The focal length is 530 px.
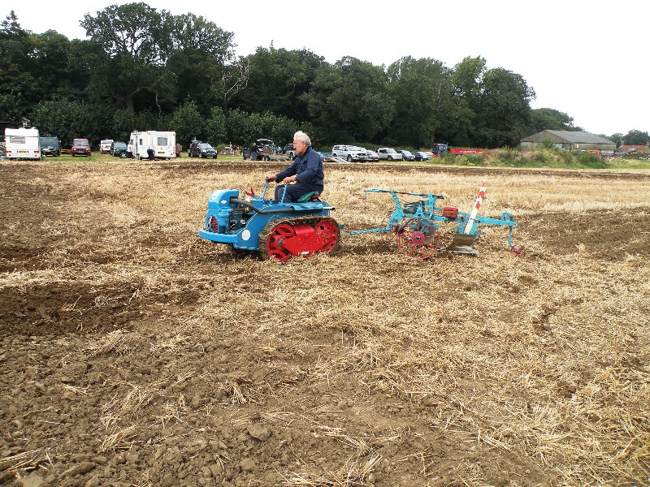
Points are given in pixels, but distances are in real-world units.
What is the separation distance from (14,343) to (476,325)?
4470mm

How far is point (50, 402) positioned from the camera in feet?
12.6

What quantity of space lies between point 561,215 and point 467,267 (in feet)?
23.6

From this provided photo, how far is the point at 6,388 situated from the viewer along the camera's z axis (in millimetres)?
4012

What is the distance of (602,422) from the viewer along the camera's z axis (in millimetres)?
3793

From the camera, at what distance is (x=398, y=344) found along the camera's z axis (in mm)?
4996

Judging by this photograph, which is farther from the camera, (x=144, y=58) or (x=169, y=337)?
(x=144, y=58)

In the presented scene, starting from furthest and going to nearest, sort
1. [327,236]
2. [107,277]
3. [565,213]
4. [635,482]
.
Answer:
[565,213], [327,236], [107,277], [635,482]

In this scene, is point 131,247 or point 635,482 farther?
point 131,247

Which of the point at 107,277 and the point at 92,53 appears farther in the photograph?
the point at 92,53

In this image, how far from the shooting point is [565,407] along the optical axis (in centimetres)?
398

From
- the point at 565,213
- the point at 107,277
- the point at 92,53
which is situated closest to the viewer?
the point at 107,277

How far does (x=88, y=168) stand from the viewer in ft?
86.8

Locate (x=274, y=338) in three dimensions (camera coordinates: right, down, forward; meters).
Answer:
(-0.49, 0.91, 5.09)

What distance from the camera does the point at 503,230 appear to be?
11680 mm

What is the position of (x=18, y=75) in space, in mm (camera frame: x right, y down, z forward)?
(-34015, -18607, 59094)

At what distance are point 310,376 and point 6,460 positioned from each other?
2157 millimetres

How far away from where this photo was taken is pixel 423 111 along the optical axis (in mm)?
74062

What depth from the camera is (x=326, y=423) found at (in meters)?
3.71

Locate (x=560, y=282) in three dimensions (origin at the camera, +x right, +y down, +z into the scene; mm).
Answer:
(3273, 537, 7414)

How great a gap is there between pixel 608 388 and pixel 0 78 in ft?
220

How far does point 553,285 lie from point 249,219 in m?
4.39

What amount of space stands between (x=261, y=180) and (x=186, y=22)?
5391cm
